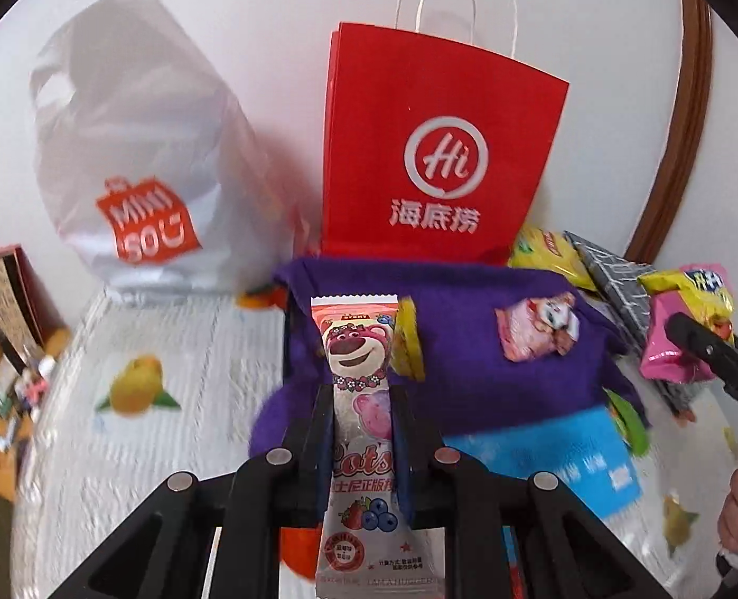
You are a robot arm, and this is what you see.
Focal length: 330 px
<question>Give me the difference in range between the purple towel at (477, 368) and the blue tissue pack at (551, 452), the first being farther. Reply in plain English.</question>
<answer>The distance from the camera to the purple towel at (477, 368) exceeds that to the blue tissue pack at (551, 452) by 12.3 cm.</answer>
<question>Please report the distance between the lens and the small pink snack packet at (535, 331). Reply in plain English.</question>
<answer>The small pink snack packet at (535, 331) appears at a camera distance of 29.2 cm.</answer>
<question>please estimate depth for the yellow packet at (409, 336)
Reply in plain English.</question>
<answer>The depth at the yellow packet at (409, 336) is 24.7 cm.</answer>
